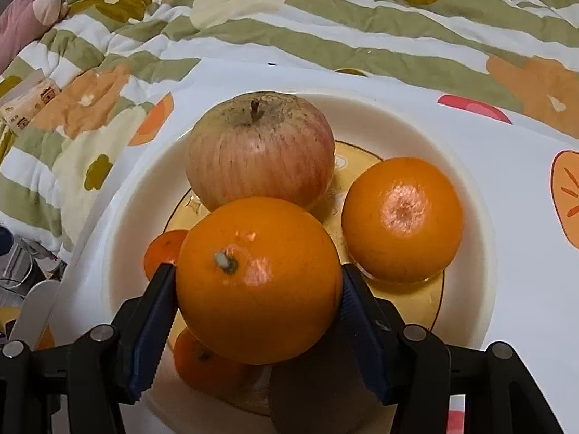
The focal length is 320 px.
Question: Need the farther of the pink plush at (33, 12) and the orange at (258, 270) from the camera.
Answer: The pink plush

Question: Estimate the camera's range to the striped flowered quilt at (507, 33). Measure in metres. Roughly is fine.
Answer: 0.42 m

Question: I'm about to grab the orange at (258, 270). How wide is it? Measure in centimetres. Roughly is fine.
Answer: 6 cm

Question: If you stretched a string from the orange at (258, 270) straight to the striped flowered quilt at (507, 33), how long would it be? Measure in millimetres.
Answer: 669 mm

